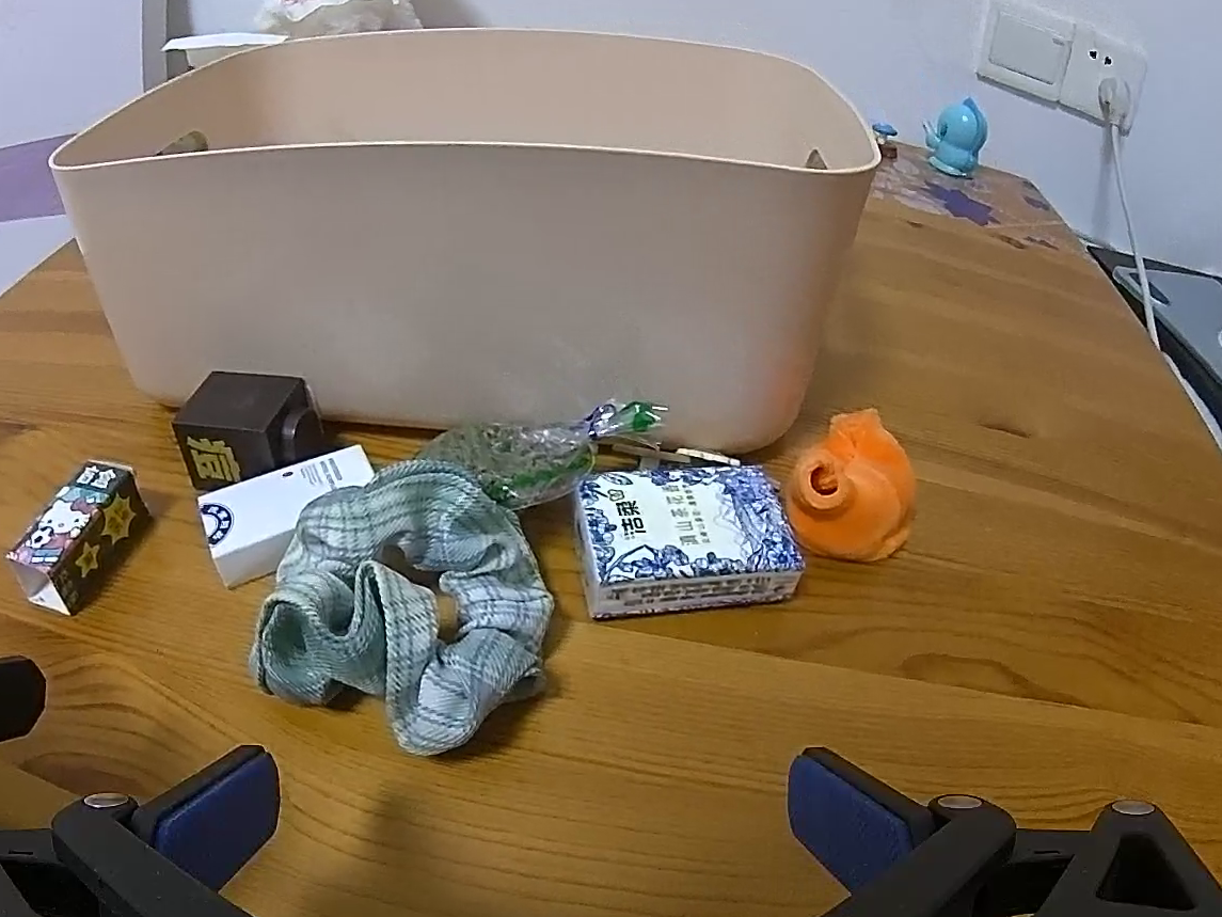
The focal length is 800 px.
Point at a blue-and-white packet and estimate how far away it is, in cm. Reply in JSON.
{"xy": [684, 539], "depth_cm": 22.9}
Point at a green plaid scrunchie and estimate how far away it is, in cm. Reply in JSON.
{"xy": [412, 612], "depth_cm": 18.9}
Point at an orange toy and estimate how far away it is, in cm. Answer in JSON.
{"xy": [857, 491], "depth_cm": 24.3}
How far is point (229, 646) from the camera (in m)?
0.23
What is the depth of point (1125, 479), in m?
0.29
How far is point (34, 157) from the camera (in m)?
0.66
